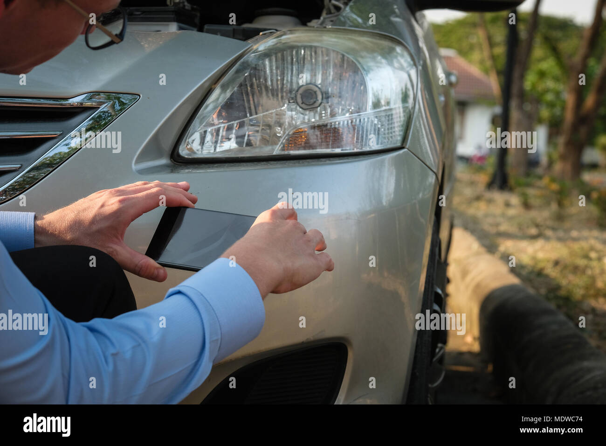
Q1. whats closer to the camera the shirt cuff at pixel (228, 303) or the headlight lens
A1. shirt cuff

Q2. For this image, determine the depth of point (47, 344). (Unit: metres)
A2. 1.04

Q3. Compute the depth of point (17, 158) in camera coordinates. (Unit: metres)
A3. 1.46

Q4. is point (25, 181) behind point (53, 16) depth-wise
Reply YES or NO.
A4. YES.

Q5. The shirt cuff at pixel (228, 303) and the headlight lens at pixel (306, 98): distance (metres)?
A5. 0.53

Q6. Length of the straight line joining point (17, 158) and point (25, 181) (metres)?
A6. 0.05

